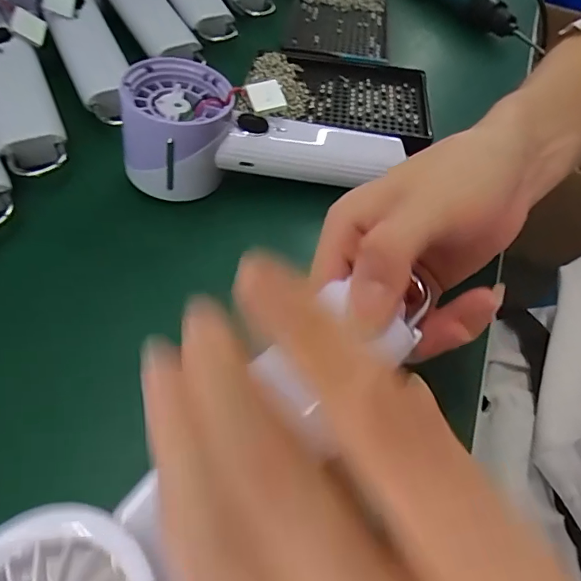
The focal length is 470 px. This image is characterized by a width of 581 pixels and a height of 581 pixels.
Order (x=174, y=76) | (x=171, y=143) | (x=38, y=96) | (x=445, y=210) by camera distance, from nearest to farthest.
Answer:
(x=445, y=210) < (x=171, y=143) < (x=174, y=76) < (x=38, y=96)

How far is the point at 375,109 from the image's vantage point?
346mm

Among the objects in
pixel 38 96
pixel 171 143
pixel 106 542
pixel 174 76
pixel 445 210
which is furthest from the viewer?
pixel 38 96

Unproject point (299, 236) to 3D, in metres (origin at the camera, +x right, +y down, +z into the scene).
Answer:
(0.006, -0.036, 0.306)

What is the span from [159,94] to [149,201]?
0.064 meters

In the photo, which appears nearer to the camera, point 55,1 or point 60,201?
point 60,201

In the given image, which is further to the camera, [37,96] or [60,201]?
[37,96]

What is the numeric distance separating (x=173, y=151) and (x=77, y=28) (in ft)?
0.569

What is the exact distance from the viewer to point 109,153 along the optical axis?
306mm

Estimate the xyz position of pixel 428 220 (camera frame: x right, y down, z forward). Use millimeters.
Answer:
(51, -26, 171)

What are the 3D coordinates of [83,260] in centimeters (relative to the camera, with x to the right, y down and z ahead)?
(-12.1, -1.8, 27.6)

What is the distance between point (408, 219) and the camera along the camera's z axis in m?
0.172

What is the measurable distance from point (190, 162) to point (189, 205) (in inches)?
1.38

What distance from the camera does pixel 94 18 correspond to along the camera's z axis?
34.8cm

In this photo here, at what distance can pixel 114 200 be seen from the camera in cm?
28.8

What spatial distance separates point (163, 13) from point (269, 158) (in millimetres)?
214

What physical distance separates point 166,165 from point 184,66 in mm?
66

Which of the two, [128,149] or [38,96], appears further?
[38,96]

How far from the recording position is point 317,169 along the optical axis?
28.9 centimetres

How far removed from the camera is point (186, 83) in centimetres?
27.9

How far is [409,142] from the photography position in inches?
12.38

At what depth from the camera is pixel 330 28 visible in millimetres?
418

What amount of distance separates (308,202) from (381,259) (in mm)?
145
